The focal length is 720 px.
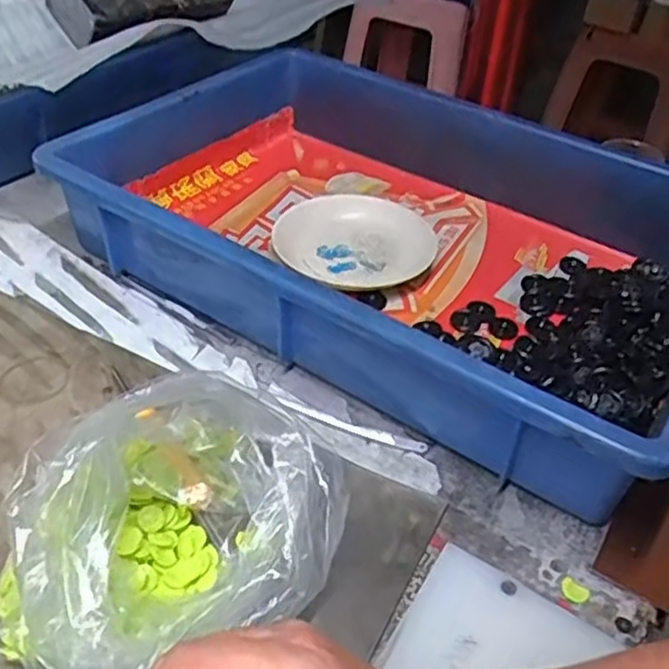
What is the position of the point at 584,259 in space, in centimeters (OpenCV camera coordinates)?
(18.8, -5.7, 53.8)

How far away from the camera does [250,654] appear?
8.51 inches

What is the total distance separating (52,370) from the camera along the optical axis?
426mm

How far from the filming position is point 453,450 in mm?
400

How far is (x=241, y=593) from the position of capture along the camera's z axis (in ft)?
0.99

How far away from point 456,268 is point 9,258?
31.6 cm

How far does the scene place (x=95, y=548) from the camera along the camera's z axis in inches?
10.94

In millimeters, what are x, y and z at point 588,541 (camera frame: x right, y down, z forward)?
(129, 105, 363)

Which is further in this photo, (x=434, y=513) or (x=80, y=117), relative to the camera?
(x=80, y=117)

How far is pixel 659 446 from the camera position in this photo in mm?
308

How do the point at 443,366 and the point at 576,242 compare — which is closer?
the point at 443,366

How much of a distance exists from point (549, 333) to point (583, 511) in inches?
5.26

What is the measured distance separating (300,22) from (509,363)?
0.41 metres

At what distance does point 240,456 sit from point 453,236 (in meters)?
0.27

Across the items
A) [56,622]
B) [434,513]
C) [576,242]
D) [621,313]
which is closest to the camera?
[56,622]

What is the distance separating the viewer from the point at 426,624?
319 mm

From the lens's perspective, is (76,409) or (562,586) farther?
(76,409)

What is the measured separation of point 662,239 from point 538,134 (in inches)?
5.00

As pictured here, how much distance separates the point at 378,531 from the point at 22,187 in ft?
1.31

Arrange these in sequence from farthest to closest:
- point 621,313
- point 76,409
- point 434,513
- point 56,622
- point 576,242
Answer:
point 576,242
point 621,313
point 76,409
point 434,513
point 56,622

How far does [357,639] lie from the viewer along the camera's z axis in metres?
0.32

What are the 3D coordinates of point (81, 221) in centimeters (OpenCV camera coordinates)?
(-17.7, -8.0, 50.2)

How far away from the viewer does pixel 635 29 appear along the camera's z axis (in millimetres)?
1345
